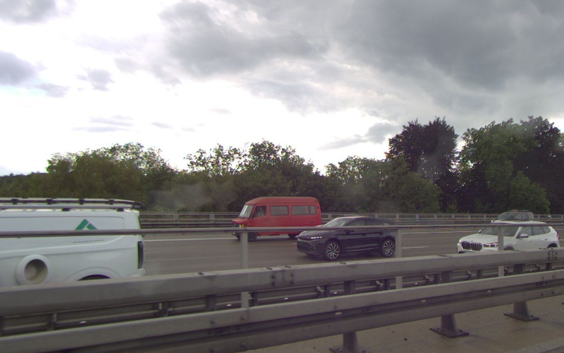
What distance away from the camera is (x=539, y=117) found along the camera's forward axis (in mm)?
63256

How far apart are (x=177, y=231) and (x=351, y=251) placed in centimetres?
1342

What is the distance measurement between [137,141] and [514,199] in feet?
210

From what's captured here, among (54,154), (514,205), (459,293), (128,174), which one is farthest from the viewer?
(514,205)

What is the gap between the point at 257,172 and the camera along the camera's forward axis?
50.0 meters

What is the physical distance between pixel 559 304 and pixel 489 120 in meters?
68.4

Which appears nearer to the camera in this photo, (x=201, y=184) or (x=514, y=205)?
(x=201, y=184)

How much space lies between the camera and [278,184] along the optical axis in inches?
1690

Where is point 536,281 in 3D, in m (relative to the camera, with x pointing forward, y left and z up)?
(4.64, -3.15, -1.24)

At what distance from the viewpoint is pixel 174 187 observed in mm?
39833

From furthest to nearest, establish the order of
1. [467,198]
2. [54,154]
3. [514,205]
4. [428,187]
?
[467,198]
[514,205]
[428,187]
[54,154]

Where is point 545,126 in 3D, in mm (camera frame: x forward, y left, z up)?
(63751, -43875, 8146)

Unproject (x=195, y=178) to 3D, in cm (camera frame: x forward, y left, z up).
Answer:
(4146, 863, -24)

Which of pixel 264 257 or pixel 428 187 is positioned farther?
pixel 428 187

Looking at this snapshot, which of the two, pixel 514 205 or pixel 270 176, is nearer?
pixel 270 176

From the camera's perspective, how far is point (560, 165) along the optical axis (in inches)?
2382

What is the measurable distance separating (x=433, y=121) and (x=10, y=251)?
72594 mm

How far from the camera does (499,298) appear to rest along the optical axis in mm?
4141

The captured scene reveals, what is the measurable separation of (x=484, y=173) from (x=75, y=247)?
6354cm

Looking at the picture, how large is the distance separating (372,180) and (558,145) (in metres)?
39.0

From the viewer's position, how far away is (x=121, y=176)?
147 ft

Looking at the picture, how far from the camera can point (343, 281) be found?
11.9 feet

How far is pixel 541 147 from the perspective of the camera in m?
63.0
